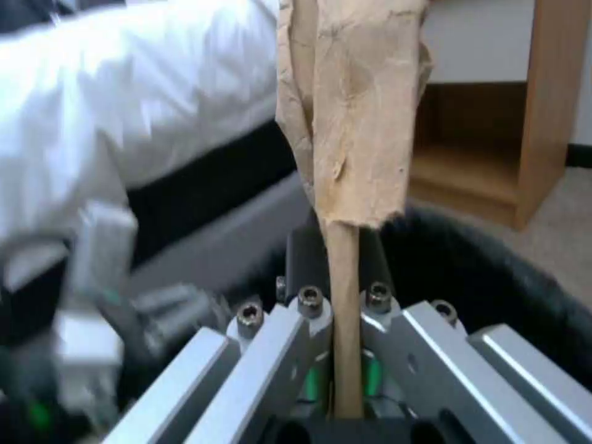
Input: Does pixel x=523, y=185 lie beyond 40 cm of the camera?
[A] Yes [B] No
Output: A
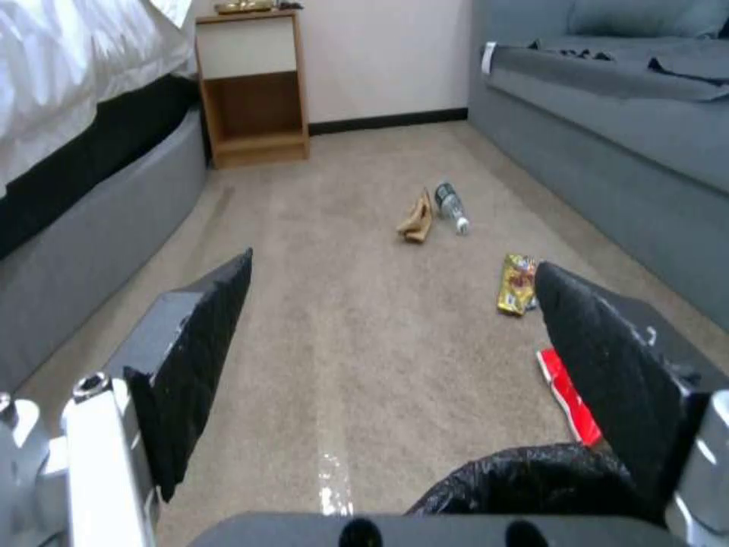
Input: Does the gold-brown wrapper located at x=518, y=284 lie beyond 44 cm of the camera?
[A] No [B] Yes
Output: B
